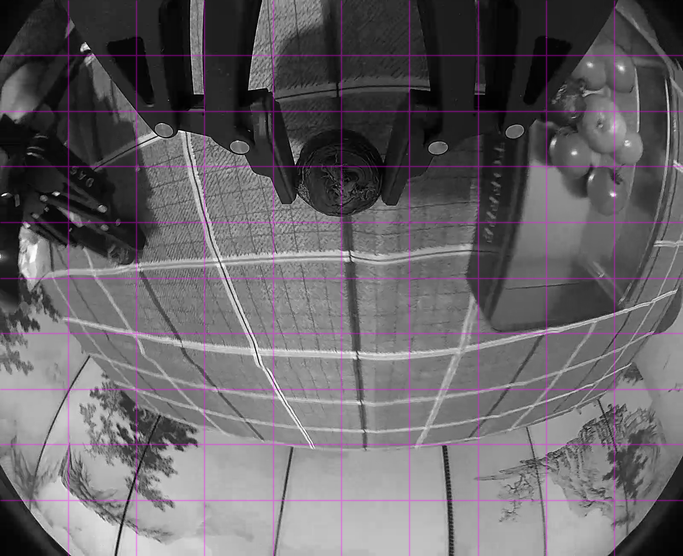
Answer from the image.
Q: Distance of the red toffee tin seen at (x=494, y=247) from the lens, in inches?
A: The red toffee tin seen at (x=494, y=247) sits about 5 inches away.
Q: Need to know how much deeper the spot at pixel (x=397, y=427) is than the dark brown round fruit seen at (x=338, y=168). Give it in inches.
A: My estimate is 10 inches.
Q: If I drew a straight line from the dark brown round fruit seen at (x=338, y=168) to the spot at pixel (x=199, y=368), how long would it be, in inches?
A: Looks like 13 inches.
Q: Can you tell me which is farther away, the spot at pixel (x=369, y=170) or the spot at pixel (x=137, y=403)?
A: The spot at pixel (x=137, y=403) lies farther out.
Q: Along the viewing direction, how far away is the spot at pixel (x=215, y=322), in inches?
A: 9 inches or so.
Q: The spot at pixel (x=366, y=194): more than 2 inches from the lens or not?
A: Yes.
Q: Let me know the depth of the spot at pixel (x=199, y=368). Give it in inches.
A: Depth: 12 inches.
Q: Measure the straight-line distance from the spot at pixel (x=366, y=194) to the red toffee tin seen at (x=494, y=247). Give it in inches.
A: The distance is about 3 inches.
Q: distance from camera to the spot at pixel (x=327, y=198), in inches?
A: Maybe 4 inches.
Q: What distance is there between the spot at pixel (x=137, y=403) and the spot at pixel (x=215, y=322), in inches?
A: Straight line: 24 inches.
